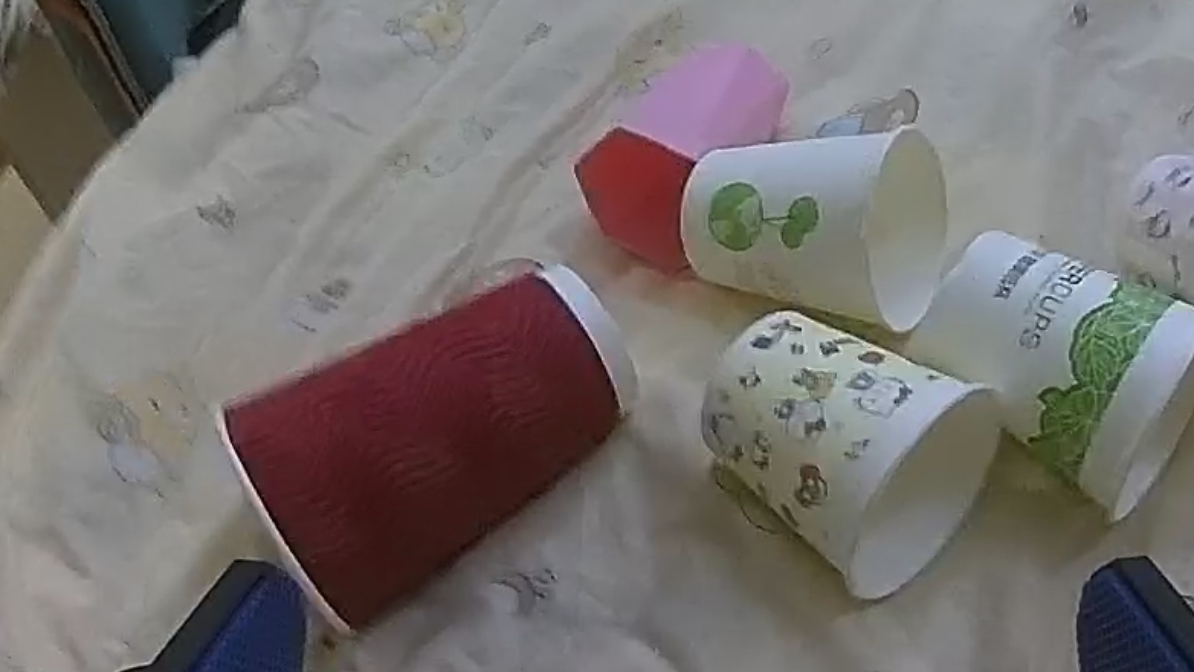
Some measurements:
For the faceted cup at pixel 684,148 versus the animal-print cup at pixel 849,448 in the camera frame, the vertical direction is up.
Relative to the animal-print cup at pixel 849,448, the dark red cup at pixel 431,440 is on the left in the image.
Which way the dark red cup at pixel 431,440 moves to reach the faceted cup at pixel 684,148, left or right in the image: right.
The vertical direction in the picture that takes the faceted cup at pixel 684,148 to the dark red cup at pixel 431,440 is down.
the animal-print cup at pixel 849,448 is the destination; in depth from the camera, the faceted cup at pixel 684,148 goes closer
